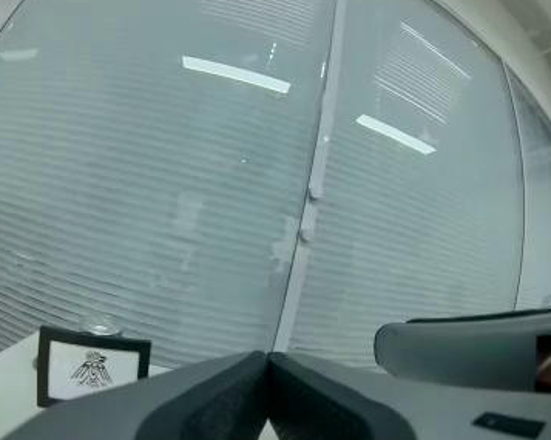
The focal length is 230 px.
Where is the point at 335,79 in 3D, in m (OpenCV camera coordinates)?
(0.159, -0.367, 0.554)

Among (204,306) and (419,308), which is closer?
(204,306)

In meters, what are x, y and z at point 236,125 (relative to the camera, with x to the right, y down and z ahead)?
(-0.082, -0.207, 0.486)

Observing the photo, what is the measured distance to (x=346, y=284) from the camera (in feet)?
1.675

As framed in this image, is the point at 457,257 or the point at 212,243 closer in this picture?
the point at 212,243

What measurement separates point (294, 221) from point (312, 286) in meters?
0.147

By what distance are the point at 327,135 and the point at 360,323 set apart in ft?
1.486

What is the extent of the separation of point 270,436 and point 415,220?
0.591 meters

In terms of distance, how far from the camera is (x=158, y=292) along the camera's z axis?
1.366 feet

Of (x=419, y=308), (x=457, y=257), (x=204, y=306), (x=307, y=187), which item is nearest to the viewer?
(x=204, y=306)

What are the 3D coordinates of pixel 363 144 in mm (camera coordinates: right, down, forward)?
(221, -191, 557)

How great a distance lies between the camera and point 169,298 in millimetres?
420

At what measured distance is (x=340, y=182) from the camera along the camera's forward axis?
0.529m

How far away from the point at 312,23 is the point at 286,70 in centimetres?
21.8

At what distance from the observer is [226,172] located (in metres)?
0.471

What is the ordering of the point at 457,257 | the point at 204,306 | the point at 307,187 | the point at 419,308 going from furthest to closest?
the point at 457,257 > the point at 419,308 > the point at 307,187 > the point at 204,306

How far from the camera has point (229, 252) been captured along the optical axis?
0.459 m

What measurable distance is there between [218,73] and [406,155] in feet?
1.731

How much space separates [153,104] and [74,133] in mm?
188

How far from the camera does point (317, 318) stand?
0.486 meters

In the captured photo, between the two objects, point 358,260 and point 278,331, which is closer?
point 278,331

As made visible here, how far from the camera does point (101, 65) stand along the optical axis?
0.416 meters

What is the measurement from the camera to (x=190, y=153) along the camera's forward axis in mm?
456
